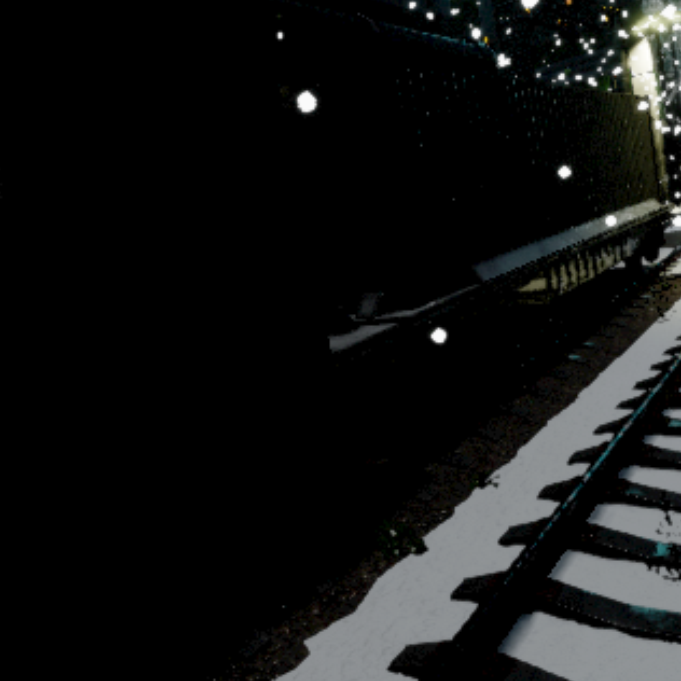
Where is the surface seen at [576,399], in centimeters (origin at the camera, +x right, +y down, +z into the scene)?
(289, 70, 845)

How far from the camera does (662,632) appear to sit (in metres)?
3.72

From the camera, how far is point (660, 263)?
53.4 ft

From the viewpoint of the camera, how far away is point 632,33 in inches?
1443

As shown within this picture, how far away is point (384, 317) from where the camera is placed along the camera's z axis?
7.03 meters

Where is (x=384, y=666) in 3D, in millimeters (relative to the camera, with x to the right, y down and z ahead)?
(253, 1841, 3972)

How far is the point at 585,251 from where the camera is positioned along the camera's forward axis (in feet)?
38.0

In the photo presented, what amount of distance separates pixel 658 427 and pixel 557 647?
3.33 meters

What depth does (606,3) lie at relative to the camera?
35.8 metres

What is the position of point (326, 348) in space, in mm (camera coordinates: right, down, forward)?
(-108, 48, 5454)

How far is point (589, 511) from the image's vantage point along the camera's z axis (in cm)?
504

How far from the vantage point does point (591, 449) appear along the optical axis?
6.27 meters

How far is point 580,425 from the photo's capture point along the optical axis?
289 inches
